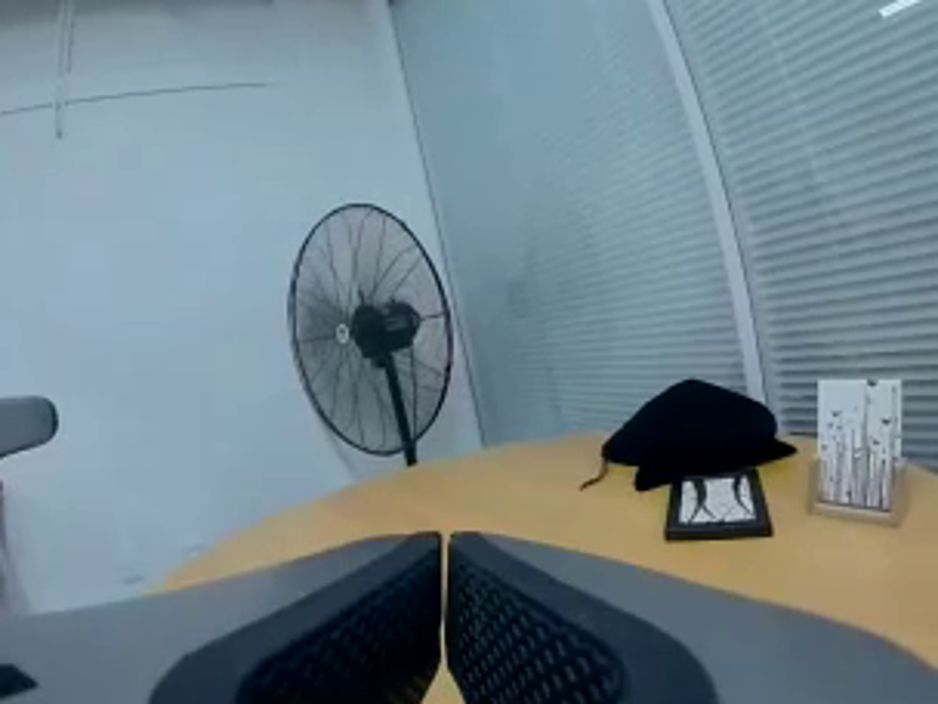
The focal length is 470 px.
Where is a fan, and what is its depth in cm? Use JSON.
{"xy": [371, 307], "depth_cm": 145.2}
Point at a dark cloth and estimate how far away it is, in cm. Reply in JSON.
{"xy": [698, 427], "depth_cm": 62.0}
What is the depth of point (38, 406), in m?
0.184
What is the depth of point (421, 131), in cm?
172.8
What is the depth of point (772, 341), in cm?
71.5
